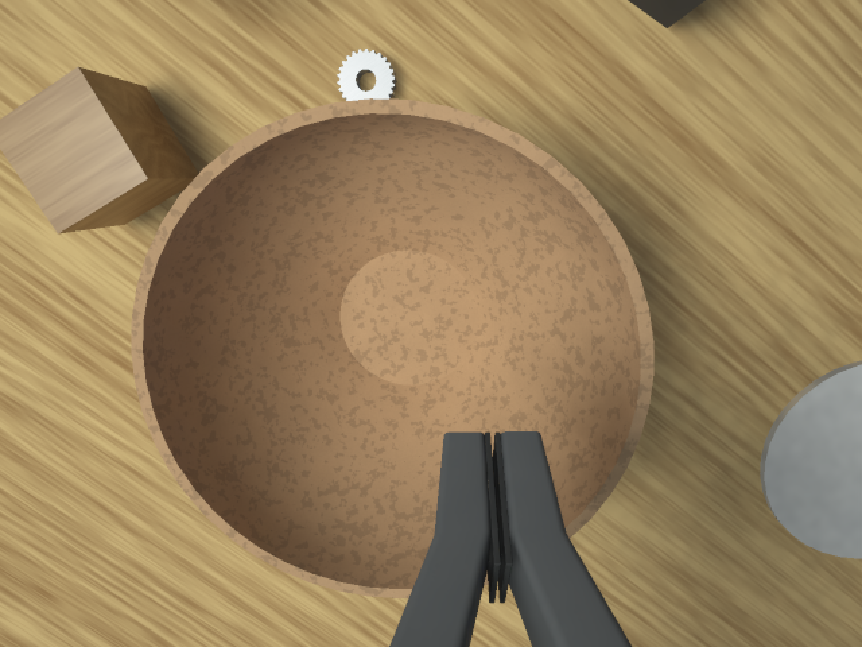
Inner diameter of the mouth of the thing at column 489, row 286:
162 millimetres
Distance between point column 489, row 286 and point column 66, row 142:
172 millimetres
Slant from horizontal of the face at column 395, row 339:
0 deg
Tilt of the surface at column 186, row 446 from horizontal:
82 deg
